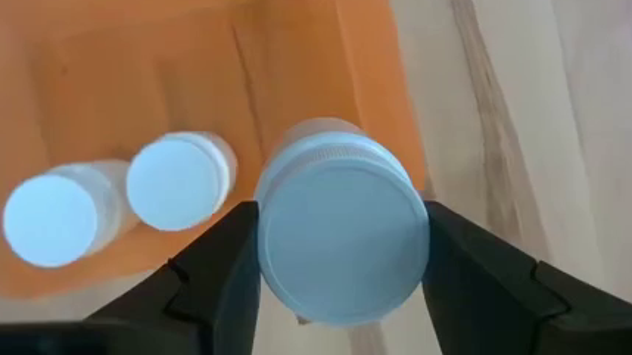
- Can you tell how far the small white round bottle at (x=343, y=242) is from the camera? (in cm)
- 9.5 cm
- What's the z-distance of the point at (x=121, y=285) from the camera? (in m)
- 0.257 m
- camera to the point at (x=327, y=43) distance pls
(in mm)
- 256 mm
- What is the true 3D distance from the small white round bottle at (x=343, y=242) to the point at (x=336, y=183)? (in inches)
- 0.5 in
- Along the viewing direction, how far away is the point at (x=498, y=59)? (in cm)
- 26.4 cm
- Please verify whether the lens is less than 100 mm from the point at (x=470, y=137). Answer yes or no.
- no
